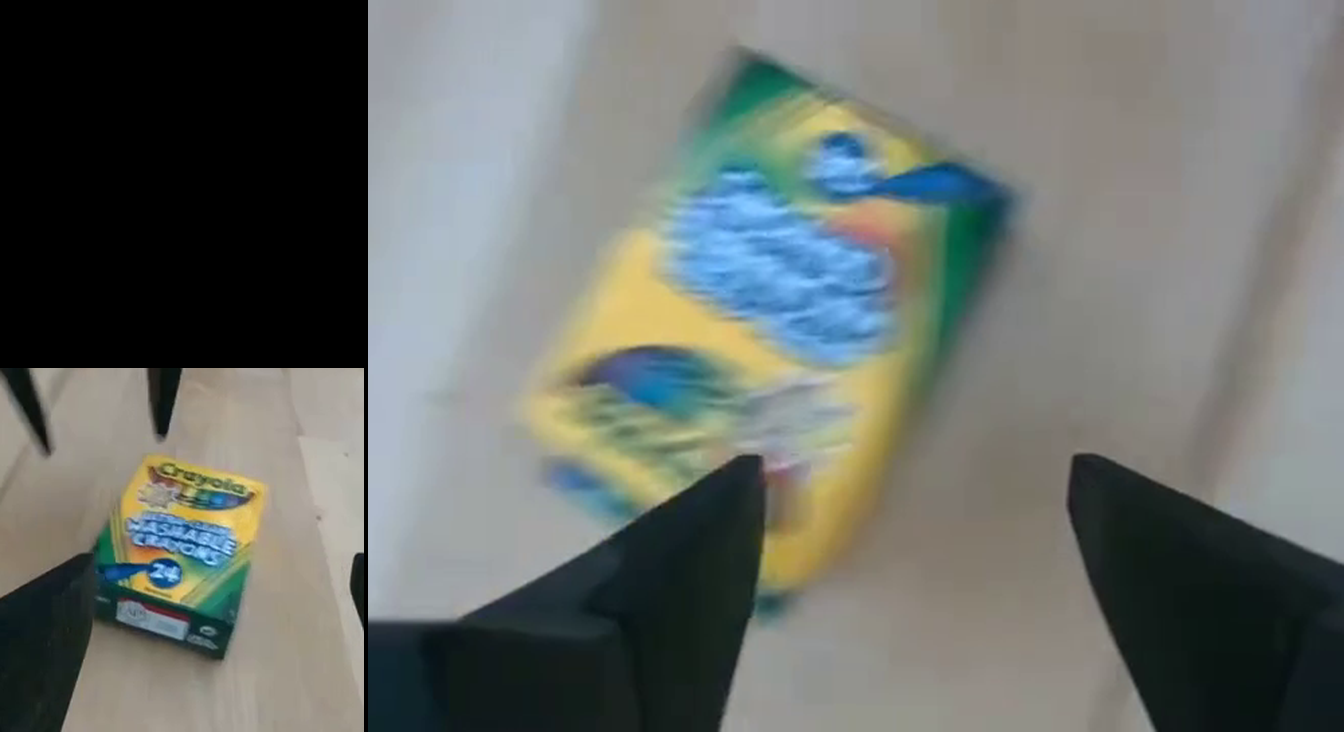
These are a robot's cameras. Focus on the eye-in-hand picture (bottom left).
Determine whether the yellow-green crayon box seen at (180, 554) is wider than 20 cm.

No

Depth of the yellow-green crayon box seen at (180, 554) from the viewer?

Around 19.6 cm

